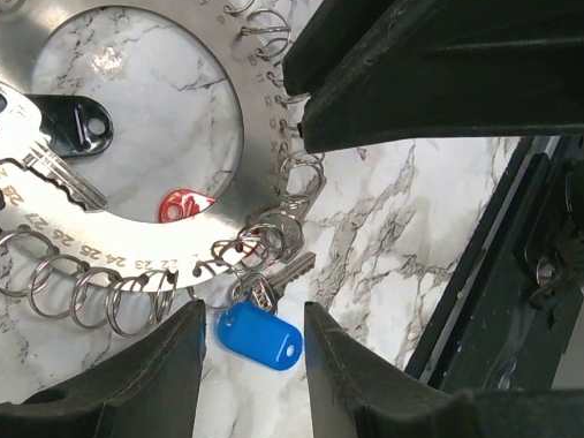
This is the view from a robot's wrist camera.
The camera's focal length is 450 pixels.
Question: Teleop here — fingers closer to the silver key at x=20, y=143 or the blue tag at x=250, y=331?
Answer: blue tag

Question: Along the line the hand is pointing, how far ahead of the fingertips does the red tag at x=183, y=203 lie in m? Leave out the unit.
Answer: 0.057

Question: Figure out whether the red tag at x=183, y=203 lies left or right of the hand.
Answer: left

